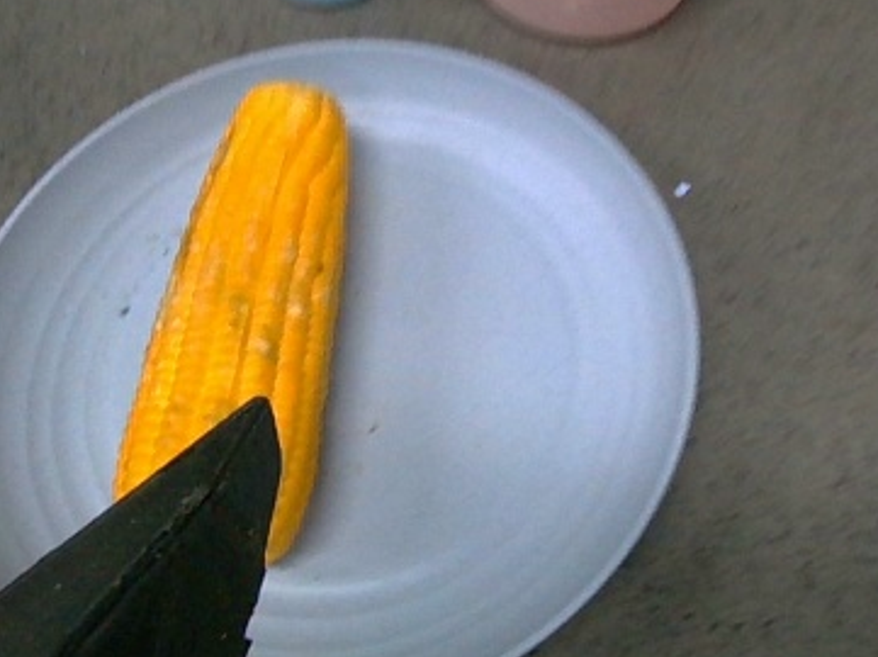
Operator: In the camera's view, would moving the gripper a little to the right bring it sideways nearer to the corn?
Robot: no
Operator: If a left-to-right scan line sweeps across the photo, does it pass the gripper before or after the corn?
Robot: after
